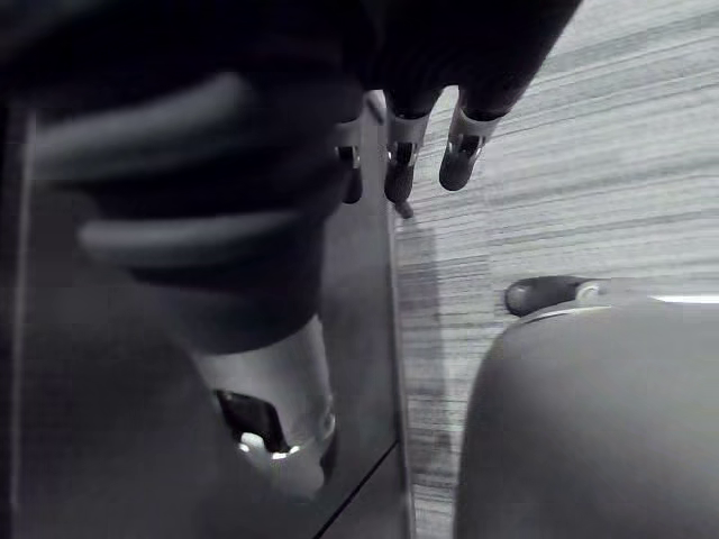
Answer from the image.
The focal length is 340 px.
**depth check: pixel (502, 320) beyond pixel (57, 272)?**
Yes.

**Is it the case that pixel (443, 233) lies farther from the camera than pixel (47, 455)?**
Yes.

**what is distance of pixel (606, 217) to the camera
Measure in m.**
Approx. 0.517 m.

